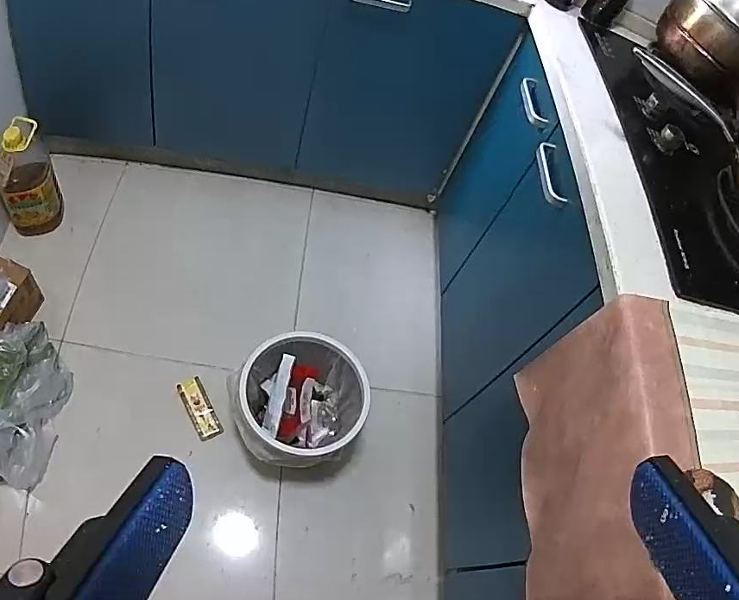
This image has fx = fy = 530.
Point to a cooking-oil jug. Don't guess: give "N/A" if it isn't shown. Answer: column 28, row 185
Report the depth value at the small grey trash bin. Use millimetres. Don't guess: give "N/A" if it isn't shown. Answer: 1088 mm.
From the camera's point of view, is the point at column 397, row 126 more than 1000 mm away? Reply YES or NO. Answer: YES.
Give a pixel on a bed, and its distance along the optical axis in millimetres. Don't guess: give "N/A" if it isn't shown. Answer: N/A
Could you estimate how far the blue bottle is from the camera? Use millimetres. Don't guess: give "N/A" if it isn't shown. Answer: N/A
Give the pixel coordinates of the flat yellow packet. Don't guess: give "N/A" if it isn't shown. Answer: column 199, row 409
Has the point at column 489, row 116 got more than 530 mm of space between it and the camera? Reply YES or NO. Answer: YES.
